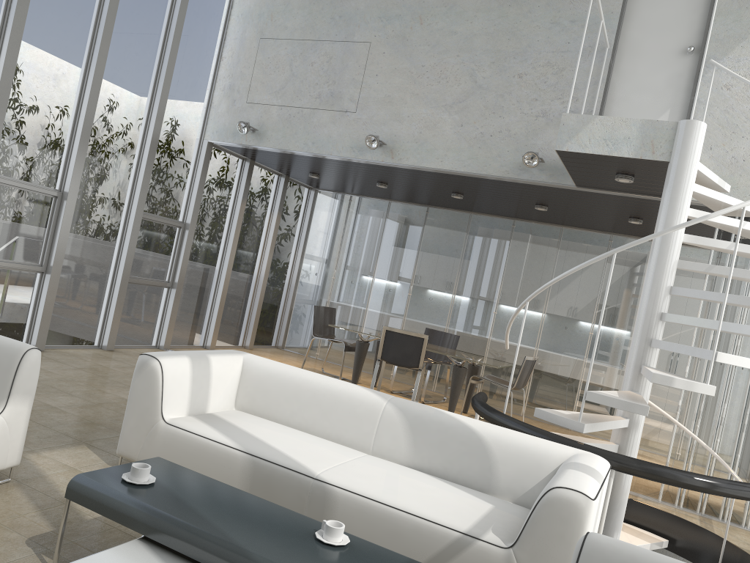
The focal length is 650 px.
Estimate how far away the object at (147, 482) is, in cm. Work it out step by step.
Edges: (121, 477), (155, 480)
True span: about 14.0 cm
Span in pixels = sqrt((155 - 121)^2 + (480 - 477)^2) = 34 px
Distance from the camera = focal length * true span / span in pixels = 650 * 14.0 / 34 = 267.6 cm
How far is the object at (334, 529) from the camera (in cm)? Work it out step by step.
Edges: (321, 528), (344, 528)
True span: about 8.9 cm
Span in pixels = 344 - 321 = 23 px
Distance from the camera = focal length * true span / span in pixels = 650 * 8.9 / 23 = 251.5 cm
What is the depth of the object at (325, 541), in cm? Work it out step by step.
Edges: (314, 535), (350, 541)
True span: about 13.6 cm
Span in pixels = sqrt((350 - 314)^2 + (541 - 535)^2) = 36 px
Distance from the camera = focal length * true span / span in pixels = 650 * 13.6 / 36 = 245.6 cm
